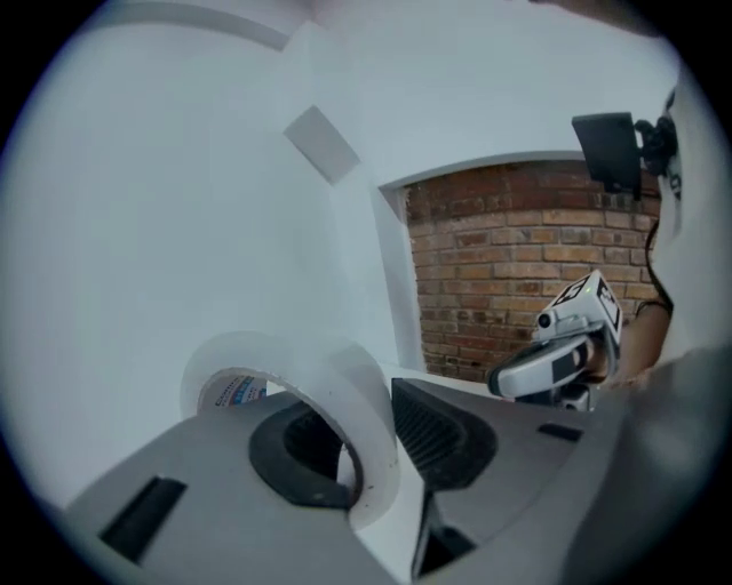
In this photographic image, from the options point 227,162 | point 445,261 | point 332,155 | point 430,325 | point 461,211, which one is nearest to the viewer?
point 227,162

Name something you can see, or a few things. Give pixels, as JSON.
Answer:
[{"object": "tape", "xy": [356, 425]}]

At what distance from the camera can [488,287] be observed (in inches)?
22.96

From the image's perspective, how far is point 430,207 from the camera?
62.5 cm

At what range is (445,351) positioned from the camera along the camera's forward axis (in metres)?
0.77

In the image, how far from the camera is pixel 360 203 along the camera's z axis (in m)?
0.56

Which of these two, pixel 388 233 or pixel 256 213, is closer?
pixel 256 213

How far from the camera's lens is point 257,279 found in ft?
1.33

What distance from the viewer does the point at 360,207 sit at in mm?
563

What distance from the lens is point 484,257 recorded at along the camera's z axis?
56.5 cm

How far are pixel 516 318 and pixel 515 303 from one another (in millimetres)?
62

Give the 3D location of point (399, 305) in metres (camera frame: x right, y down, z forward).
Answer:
(0.128, 0.044, 0.680)

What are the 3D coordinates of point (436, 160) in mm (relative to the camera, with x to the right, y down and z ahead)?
(207, -405, 422)

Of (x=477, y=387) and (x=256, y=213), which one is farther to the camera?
(x=477, y=387)

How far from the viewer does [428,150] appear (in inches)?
16.60

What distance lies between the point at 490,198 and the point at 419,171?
0.906 ft

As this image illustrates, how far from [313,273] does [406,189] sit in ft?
1.70

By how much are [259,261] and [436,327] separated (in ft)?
2.44
